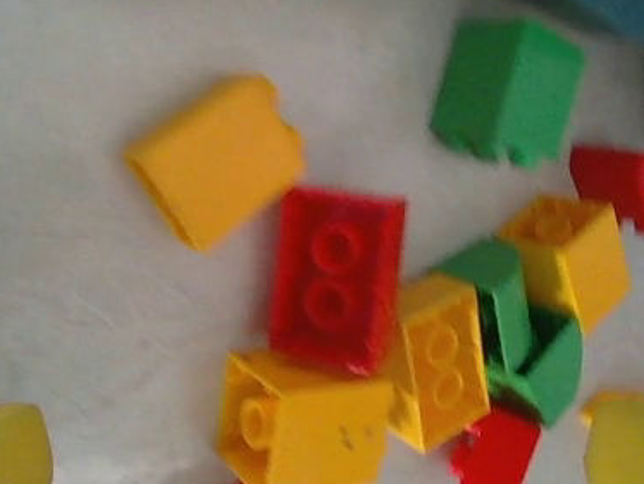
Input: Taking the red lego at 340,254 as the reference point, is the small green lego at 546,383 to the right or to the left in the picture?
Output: right
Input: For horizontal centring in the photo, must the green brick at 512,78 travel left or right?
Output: left
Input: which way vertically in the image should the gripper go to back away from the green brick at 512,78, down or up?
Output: down
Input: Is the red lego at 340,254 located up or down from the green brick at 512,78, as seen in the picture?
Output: down
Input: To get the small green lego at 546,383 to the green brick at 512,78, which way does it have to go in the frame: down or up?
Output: up
